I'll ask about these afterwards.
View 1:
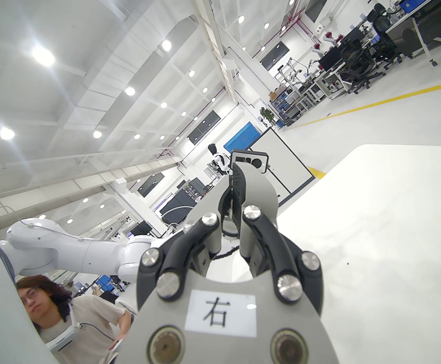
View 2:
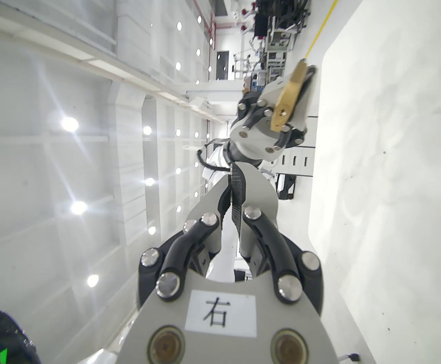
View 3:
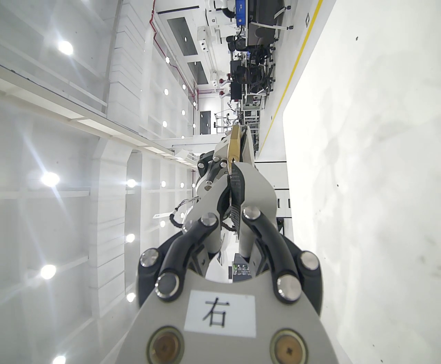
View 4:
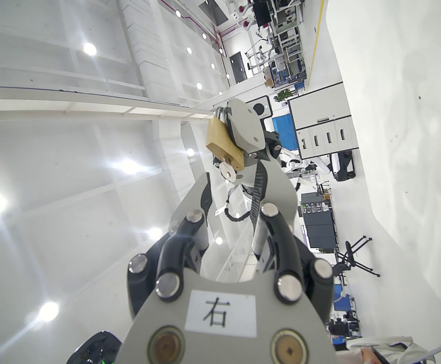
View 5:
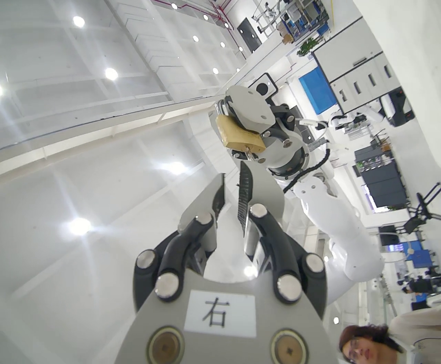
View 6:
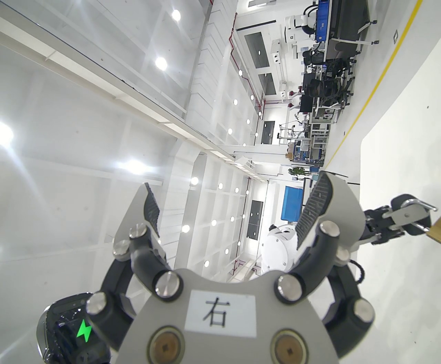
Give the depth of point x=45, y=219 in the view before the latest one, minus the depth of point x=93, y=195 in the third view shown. -3.4 ft
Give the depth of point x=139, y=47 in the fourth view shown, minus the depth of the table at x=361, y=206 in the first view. 10.3 ft
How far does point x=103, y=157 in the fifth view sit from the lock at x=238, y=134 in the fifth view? around 11.2 ft
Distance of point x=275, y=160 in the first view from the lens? around 6.6 ft
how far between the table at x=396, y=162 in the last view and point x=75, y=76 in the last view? around 11.5 ft
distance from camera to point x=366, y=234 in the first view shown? around 0.9 ft
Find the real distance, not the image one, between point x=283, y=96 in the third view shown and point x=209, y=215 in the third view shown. around 12.2 ft
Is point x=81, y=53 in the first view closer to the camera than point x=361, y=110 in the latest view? yes
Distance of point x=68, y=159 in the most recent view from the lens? around 7.9 ft
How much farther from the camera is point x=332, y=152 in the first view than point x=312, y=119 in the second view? 1.6 ft
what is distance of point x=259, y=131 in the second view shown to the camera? around 0.6 ft
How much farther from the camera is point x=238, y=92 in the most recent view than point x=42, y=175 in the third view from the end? 12.2 ft
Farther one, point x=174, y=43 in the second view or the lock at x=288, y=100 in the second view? point x=174, y=43 in the second view
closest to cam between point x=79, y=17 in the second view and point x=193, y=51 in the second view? point x=79, y=17 in the second view
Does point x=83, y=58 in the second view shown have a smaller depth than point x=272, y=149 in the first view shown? no
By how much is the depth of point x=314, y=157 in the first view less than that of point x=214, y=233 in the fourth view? 7.2 ft
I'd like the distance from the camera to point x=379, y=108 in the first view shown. around 7.2 ft
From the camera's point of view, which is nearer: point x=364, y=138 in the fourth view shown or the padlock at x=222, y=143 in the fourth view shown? the padlock at x=222, y=143 in the fourth view shown
